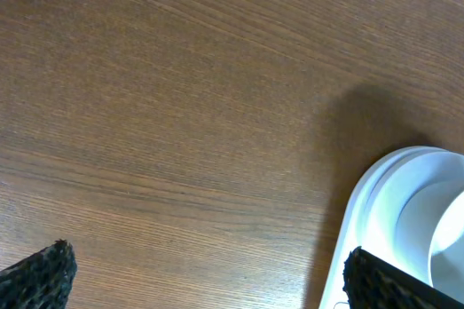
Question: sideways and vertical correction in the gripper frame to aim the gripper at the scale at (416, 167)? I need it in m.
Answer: 0.178 to the right, then 0.045 down

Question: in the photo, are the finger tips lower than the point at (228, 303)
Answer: no

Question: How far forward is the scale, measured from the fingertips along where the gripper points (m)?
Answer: 0.154

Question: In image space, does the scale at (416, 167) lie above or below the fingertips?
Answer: above

